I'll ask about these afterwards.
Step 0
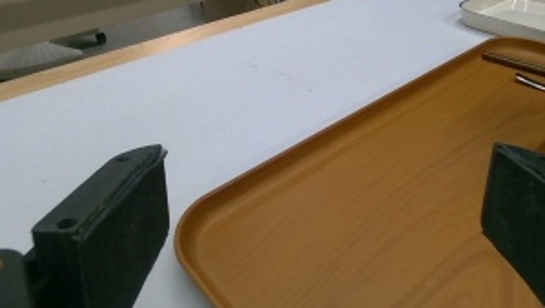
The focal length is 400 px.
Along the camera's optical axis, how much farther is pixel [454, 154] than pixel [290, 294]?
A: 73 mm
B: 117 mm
A

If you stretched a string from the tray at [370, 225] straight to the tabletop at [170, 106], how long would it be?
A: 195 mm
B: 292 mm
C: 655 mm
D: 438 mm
A

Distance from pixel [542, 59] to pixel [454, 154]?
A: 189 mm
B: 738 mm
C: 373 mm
A

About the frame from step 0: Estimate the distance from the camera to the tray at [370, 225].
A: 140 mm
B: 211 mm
B

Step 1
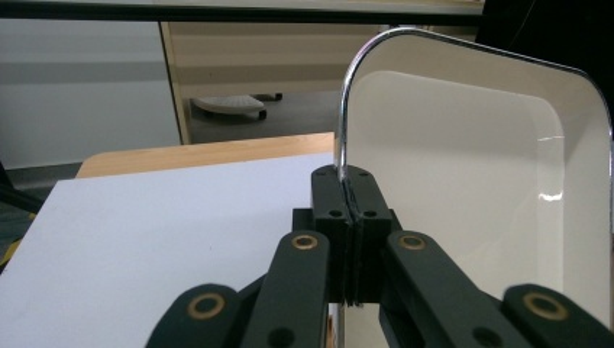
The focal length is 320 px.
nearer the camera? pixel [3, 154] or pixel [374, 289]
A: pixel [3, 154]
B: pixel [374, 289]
B

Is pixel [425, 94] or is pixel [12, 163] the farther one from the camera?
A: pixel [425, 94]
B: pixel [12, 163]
B

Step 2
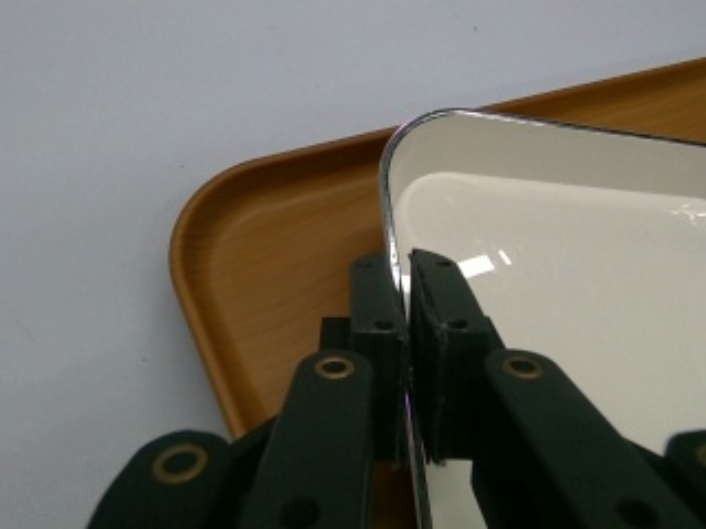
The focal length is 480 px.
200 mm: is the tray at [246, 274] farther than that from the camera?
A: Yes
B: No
B

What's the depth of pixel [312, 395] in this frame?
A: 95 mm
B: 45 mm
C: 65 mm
C

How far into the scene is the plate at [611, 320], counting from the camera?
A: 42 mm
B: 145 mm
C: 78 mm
B

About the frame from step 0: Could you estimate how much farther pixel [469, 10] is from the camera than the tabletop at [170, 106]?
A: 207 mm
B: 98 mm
B

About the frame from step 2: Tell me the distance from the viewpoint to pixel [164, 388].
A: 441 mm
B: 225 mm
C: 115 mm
C

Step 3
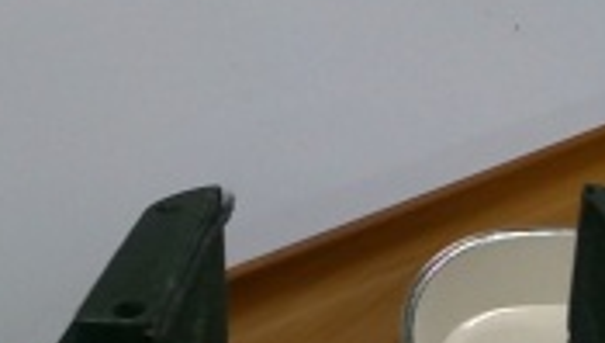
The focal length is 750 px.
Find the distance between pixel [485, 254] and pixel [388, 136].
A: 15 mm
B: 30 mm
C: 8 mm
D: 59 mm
D

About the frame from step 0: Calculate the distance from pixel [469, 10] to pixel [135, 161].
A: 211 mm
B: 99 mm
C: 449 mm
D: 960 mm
C

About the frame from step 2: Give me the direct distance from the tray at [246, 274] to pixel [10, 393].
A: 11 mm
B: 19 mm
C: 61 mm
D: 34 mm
C

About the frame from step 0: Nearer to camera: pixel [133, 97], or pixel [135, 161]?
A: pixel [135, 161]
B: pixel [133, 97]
A

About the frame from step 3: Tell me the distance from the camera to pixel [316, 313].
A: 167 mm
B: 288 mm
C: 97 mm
A

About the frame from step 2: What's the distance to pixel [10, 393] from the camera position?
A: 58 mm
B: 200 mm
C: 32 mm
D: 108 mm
D

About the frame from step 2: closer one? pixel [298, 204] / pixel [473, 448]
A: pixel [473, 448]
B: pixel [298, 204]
A

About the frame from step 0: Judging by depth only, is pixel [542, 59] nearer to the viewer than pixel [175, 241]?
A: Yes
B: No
B

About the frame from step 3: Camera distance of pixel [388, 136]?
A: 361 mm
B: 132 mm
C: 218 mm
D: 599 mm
C

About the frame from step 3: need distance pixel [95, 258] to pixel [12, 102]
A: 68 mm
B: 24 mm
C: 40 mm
A

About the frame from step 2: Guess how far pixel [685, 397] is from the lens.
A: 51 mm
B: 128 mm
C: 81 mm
B

